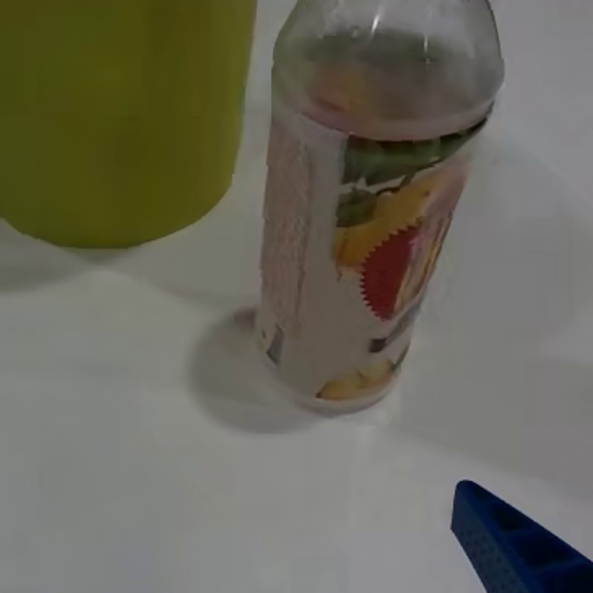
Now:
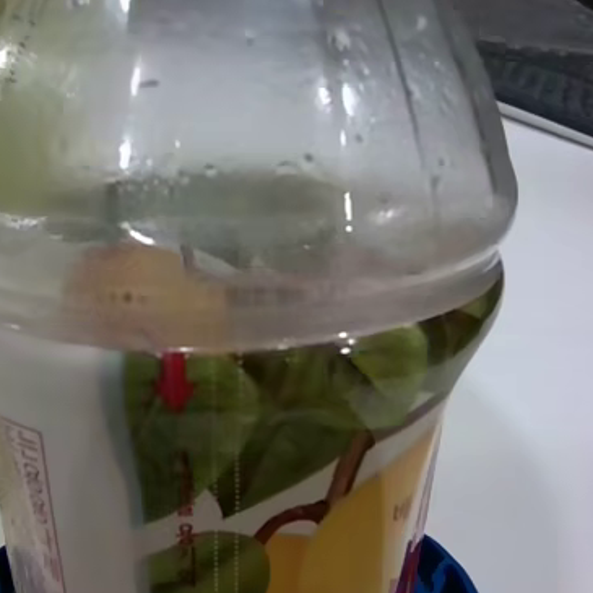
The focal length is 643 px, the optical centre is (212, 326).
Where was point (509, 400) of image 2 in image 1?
[579, 182]
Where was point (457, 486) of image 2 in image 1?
[521, 233]
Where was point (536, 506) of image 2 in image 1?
[579, 248]
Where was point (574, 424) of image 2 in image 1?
out of view
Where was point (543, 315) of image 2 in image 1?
out of view
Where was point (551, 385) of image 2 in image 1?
out of view
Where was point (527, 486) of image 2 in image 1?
[575, 236]
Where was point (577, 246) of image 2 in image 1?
out of view
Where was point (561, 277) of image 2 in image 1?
out of view
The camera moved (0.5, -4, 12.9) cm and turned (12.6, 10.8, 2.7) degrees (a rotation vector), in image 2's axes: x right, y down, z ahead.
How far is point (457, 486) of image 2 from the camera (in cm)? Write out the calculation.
Match in image 1: (521, 233)
Lens distortion: small
Without the rotation = (521, 233) rotated by (-12.6, -10.8, -2.7) degrees = (379, 366)
Shift in y = 366 - 486 = -120 px
Pixels from centre = 366 - 326 = 40 px
Depth = (focal length * move down - pixels from centre * move ahead) / shift = (643 * (-4) - 40 * 12.9) / (-120) = (-2572 - 516) / (-120) = -3088 / (-120) = 25.7 cm
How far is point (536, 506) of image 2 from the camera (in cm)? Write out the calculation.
Match in image 1: (579, 248)
Lens distortion: small
Without the rotation = (579, 248) rotated by (-12.6, -10.8, -2.7) degrees = (430, 378)
Shift in y = 378 - 506 = -128 px
Pixels from centre = 378 - 326 = 52 px
Depth = (focal length * move down - pixels from centre * move ahead) / shift = (643 * (-4) - 52 * 12.9) / (-128) = (-2572 - 670.8) / (-128) = -3242.8 / (-128) = 25.3 cm
